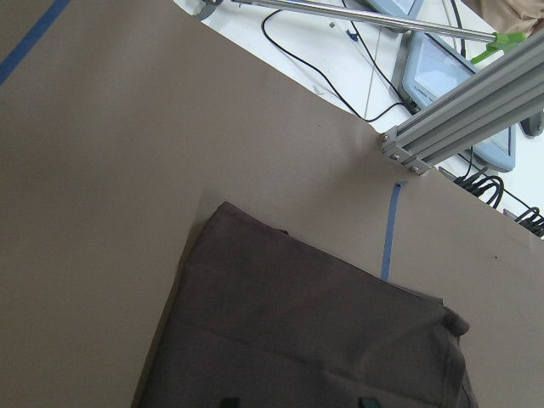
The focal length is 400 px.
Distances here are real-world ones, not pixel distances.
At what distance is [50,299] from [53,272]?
0.75 inches

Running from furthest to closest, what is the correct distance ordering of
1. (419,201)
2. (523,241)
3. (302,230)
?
(523,241)
(419,201)
(302,230)

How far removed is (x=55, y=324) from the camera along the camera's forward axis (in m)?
0.27

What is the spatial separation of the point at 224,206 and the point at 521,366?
423 mm

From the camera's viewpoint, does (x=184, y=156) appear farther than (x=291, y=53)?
No

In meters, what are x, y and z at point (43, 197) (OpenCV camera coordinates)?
(-0.170, -0.007, 0.294)

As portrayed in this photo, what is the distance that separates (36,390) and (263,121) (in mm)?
302

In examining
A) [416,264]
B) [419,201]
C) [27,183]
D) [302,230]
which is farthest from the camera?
[419,201]

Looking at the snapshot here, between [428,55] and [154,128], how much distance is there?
631 mm

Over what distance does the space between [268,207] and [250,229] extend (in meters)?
0.03

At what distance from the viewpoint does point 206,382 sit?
304 mm

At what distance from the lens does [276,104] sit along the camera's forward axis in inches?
17.22

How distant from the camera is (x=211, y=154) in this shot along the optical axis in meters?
0.38

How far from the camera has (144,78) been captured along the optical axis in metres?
0.37

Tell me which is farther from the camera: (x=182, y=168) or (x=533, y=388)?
(x=533, y=388)

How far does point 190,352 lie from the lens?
0.31m

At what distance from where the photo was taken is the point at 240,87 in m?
0.42

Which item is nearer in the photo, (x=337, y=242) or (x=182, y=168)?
(x=182, y=168)

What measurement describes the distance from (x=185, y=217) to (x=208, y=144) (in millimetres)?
79

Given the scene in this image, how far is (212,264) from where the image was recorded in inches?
13.34

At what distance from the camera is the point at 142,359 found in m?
0.29

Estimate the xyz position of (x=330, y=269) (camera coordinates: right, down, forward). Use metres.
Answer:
(0.058, 0.064, 0.396)

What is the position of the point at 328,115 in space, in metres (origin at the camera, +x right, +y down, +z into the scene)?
(0.067, -0.109, 0.471)
